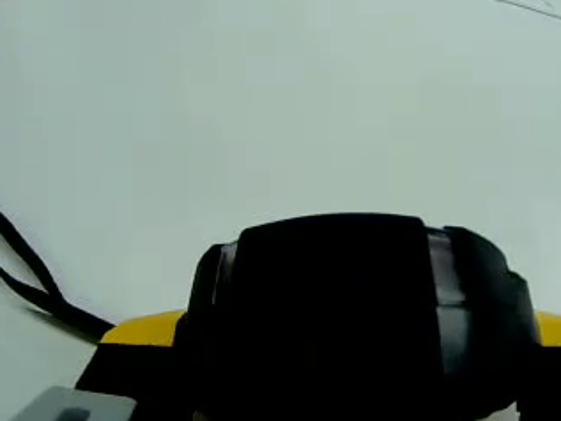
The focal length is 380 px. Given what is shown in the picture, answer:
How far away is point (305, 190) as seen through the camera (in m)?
0.172

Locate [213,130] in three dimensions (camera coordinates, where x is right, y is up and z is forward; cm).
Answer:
(-3.6, 4.1, 19.2)

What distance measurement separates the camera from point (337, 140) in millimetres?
190

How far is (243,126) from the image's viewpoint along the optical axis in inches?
7.64

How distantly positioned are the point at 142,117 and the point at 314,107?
0.322 ft

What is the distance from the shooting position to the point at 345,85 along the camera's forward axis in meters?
0.216

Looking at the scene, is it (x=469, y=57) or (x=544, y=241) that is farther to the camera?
(x=469, y=57)

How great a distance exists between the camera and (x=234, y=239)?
0.519 feet

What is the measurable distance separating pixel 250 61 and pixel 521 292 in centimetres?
20.5

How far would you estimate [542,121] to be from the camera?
0.681 ft

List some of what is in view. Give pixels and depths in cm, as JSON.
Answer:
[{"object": "tape measure", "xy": [353, 328], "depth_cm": 7.1}]

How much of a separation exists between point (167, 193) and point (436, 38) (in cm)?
23.7

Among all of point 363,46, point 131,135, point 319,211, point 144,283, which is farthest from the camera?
point 363,46

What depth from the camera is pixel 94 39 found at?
24.0 cm

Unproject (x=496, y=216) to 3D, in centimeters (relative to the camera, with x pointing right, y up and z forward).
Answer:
(10.6, -0.6, 16.4)

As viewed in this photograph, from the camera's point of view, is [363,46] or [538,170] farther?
[363,46]

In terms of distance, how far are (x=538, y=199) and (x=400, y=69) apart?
0.412 ft

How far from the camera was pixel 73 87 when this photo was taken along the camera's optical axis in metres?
0.209
